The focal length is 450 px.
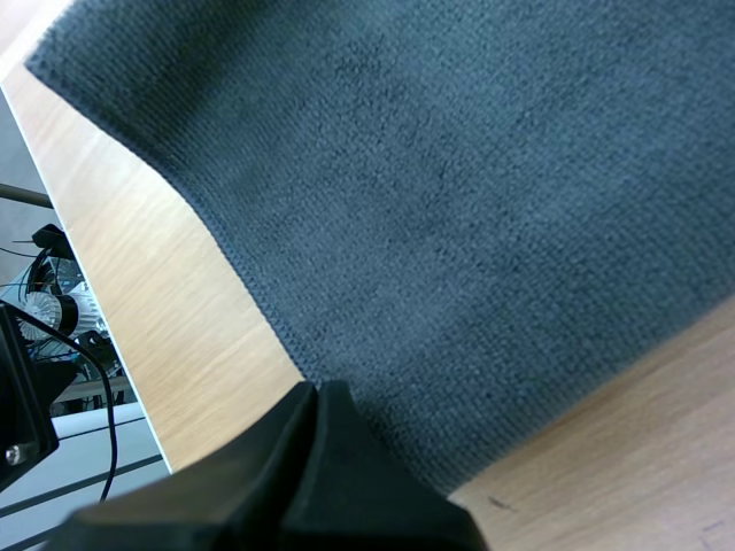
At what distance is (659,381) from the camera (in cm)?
11.5

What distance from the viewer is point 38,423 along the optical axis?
204 millimetres

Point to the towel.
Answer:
(459, 173)

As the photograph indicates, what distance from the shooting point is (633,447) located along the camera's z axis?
4.55 inches

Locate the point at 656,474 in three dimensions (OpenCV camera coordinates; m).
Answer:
(0.073, 0.050, 0.113)

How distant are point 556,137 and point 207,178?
10.6cm

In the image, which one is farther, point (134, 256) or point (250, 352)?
point (134, 256)

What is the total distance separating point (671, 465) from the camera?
11.2 cm

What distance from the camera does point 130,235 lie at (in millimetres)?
185

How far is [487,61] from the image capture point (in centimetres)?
11.8

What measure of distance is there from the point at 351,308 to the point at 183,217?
9.1cm

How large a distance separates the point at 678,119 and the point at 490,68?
46mm

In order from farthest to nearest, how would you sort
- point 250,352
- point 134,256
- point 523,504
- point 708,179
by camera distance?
1. point 134,256
2. point 250,352
3. point 523,504
4. point 708,179

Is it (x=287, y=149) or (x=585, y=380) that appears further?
(x=287, y=149)

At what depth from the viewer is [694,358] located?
0.11 m

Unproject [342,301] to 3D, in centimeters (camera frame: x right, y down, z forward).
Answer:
(-0.9, 0.6, 12.8)

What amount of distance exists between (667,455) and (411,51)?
0.421 ft

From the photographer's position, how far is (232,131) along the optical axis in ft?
0.47
